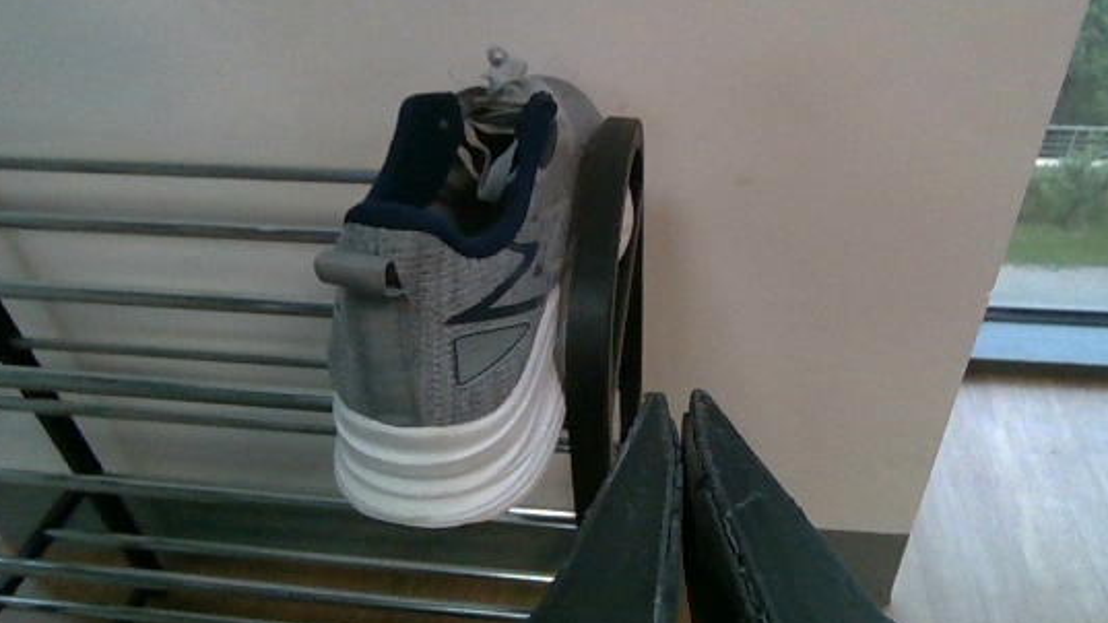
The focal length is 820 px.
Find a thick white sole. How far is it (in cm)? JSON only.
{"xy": [413, 475], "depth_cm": 27.6}
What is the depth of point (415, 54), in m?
0.49
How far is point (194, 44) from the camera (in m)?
0.50
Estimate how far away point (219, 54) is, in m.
0.50
